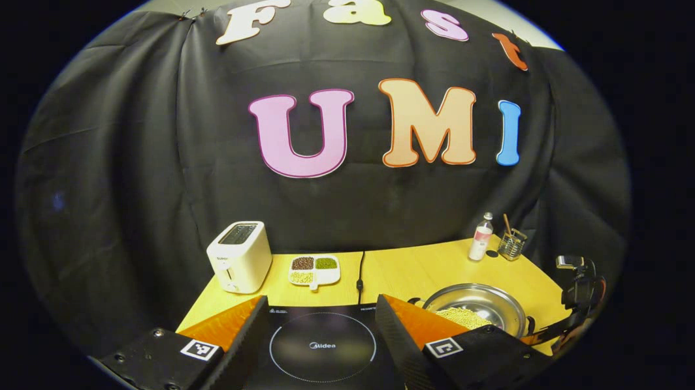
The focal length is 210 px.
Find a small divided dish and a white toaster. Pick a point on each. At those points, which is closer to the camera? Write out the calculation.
Small divided dish: pixel (313, 269), depth ≈ 61.5 cm
White toaster: pixel (238, 250), depth ≈ 48.7 cm
Depths: 48.7 < 61.5
Answer: white toaster
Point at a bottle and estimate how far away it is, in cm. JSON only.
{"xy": [484, 228], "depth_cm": 50.6}
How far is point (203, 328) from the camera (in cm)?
8.2
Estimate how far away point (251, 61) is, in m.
0.481
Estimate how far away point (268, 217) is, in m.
0.683
